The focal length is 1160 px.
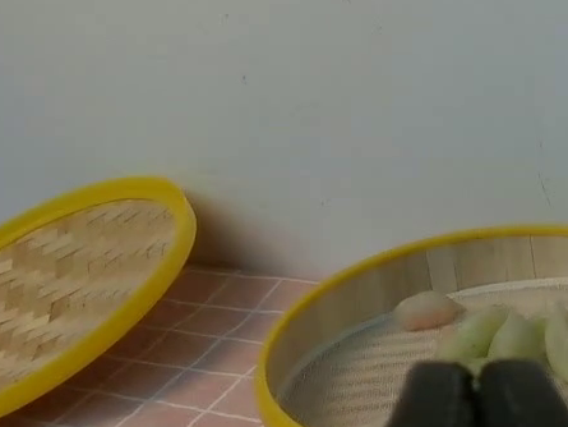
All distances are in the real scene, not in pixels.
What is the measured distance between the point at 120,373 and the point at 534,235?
0.30m

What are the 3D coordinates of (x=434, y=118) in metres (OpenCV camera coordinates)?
(0.101, -0.064, 0.777)

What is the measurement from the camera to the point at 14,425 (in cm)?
79.6

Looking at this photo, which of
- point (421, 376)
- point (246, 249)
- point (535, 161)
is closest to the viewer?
point (421, 376)

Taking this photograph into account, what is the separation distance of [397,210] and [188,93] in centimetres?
19.2

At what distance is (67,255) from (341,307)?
289mm

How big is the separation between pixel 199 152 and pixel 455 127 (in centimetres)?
23.4

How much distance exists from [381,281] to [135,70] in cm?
29.1

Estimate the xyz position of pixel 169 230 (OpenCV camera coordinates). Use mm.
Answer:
(-83, 12, 868)

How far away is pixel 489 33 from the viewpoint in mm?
725

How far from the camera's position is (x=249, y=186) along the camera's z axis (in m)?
0.90

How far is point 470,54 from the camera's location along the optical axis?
73.9 centimetres

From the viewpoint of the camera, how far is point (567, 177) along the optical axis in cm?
73.5

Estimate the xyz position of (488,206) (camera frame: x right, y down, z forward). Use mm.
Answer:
(139, -4, 781)

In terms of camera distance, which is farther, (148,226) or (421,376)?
(148,226)

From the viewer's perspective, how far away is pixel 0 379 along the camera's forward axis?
0.83m

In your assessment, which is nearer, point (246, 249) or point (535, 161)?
point (535, 161)

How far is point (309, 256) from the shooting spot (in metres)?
0.90

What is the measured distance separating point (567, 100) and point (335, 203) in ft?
0.70

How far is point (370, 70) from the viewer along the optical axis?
2.599ft

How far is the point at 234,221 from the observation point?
0.93 m

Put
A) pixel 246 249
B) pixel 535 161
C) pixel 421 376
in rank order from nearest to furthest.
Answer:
pixel 421 376 < pixel 535 161 < pixel 246 249
